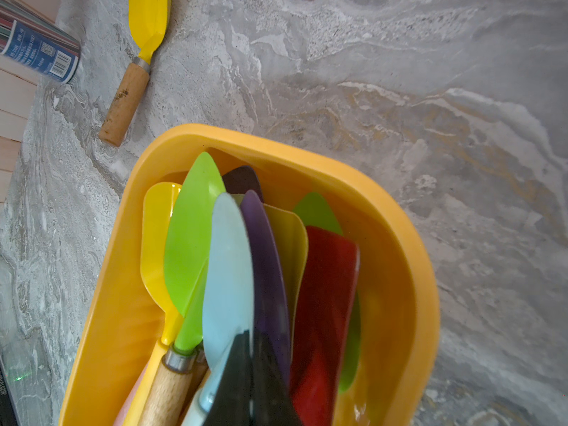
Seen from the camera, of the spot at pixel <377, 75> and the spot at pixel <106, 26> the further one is the spot at pixel <106, 26>.
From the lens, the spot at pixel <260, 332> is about 8.6 cm away.
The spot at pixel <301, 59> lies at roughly 17.2 cm from the camera.
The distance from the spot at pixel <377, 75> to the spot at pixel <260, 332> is 14.9 cm.
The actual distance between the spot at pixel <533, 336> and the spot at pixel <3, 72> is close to 75.0 cm.
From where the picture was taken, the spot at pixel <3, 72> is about 37.9 cm away.
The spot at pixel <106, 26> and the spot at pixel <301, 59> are 30.3 cm apart.
